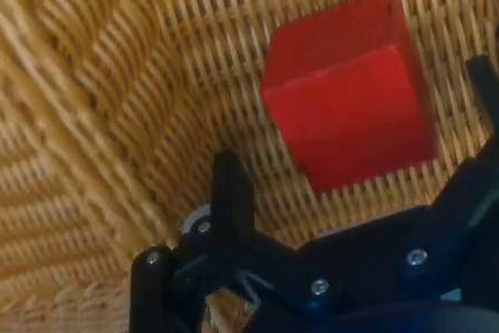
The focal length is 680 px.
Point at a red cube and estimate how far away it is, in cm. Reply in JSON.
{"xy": [347, 99], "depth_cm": 23.2}
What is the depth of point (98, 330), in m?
0.39
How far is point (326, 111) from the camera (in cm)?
23.7
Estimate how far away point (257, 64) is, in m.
0.29
